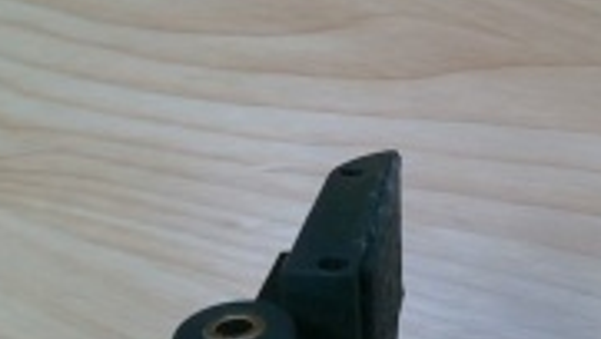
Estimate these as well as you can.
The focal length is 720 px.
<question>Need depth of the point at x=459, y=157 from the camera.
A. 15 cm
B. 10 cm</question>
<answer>A</answer>
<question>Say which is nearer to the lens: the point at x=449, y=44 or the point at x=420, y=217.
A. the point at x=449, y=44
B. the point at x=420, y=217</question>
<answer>B</answer>
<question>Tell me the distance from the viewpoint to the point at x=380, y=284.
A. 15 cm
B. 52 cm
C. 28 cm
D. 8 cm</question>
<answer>D</answer>
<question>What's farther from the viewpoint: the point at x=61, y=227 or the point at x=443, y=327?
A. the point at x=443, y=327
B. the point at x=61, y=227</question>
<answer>B</answer>
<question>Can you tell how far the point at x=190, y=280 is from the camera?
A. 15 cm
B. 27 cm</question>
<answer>A</answer>
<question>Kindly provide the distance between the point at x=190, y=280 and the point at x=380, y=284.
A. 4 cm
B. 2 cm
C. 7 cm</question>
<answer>C</answer>
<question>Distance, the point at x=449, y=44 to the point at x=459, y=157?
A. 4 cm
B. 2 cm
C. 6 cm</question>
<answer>A</answer>
